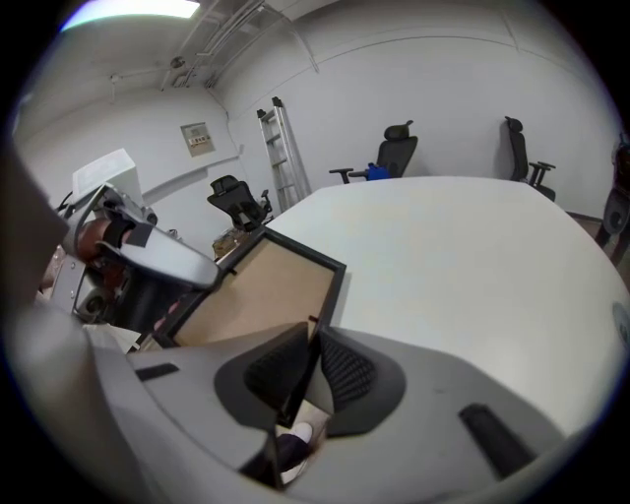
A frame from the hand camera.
Prompt: Relative to the camera, is the spot at pixel (381, 157) farther off than the spot at pixel (263, 203)? (Y/N)
Response: N

Prompt: Which is more close to camera, the spot at pixel (353, 125) or the spot at pixel (238, 151)?
Response: spot at pixel (353, 125)

Prompt: Camera-to-spot at pixel (300, 197) range? Report lengths in metres. Leave out the unit.
Response: 2.04

Prompt: Please determine whether the spot at pixel (302, 198) is closer to the camera than the spot at pixel (226, 210). (Y/N)
Response: N

Prompt: Now find how far the spot at pixel (381, 157) is from the spot at pixel (300, 197). Report lengths in metres. Leave out the unit.
Response: 1.17

